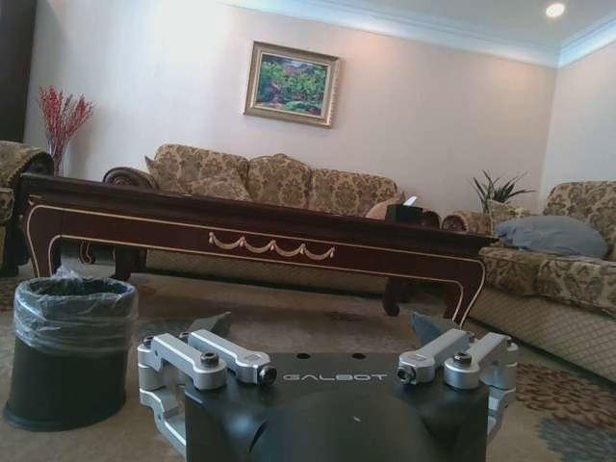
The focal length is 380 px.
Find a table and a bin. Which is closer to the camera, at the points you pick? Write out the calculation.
Table: at (251, 242), depth ≈ 134.8 cm
Bin: at (72, 347), depth ≈ 72.6 cm
Comparison: 72.6 < 134.8
Answer: bin
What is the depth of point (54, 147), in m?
2.970
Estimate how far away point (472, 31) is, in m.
3.545
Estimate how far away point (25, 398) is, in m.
0.723
